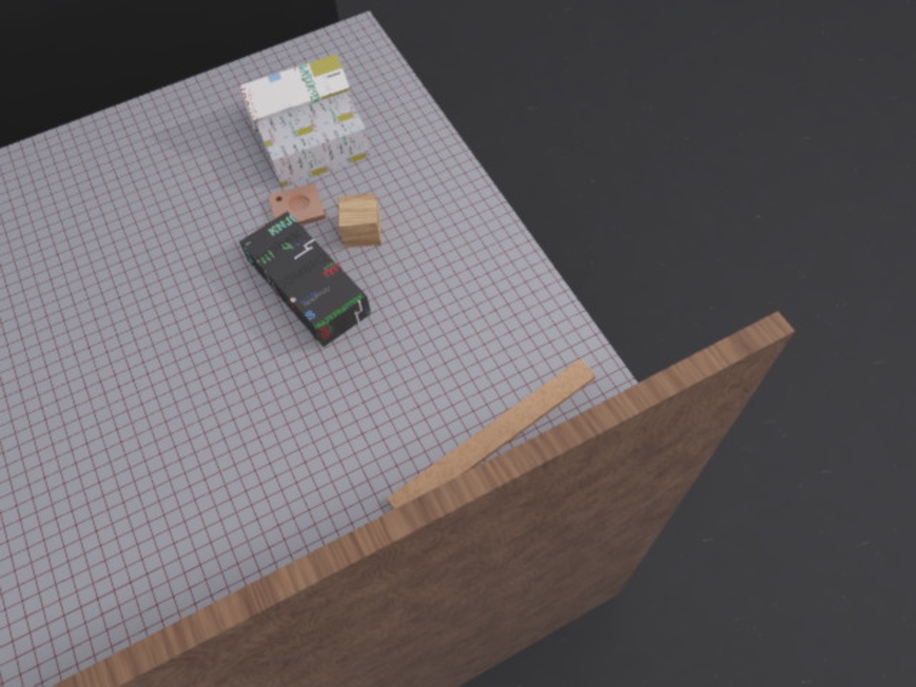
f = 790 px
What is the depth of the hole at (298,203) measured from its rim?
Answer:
Approximately 0.3 inches
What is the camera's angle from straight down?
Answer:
Approximately 29°
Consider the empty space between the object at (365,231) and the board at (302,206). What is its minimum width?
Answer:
Approximately 0.9 inches
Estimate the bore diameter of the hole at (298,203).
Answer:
Approximately 1.1 inches
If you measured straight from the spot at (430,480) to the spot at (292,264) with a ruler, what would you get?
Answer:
Approximately 12.0 inches
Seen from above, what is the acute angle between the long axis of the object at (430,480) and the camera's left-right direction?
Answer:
Approximately 37°
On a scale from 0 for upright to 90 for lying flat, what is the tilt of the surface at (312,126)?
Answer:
Approximately 90°
